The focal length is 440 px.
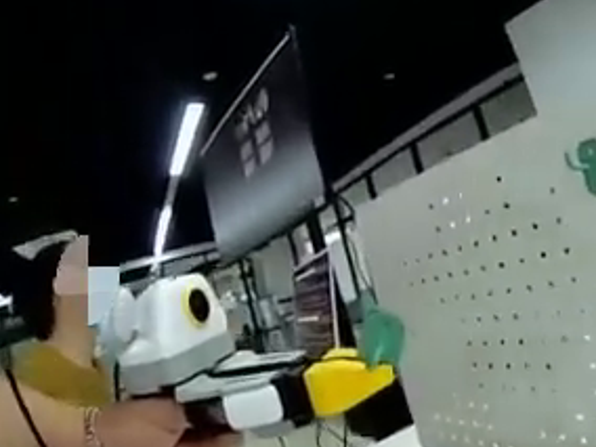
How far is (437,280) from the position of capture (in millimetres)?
478

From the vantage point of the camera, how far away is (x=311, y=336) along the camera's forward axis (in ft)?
3.457

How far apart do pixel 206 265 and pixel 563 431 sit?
5.392m

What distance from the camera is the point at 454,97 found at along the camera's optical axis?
12.974 ft

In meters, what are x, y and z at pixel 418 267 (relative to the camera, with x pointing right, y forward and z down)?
(0.141, 0.505, 0.051)

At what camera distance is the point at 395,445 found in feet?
2.121

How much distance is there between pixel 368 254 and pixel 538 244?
288 mm

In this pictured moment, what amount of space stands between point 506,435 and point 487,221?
9.40 inches

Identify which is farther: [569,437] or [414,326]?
[414,326]

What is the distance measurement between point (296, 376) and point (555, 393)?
10.47 inches

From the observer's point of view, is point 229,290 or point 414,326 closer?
point 414,326

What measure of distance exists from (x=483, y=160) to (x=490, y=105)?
3846mm

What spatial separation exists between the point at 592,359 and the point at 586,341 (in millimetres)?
18

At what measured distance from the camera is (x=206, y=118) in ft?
12.011

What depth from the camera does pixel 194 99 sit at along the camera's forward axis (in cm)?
333.6

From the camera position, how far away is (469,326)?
44.0 centimetres

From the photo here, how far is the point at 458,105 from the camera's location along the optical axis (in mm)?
3989

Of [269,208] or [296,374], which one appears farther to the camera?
[269,208]

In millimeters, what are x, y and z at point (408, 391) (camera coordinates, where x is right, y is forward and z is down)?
(148, 574, 234)

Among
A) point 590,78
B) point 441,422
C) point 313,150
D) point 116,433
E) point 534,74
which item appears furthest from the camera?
point 534,74

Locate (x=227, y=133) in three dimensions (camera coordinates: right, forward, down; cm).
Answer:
(-18.6, 111.8, -23.0)

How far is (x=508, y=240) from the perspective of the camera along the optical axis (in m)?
0.373

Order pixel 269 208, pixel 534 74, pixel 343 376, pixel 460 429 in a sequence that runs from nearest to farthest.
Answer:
pixel 343 376 < pixel 460 429 < pixel 269 208 < pixel 534 74
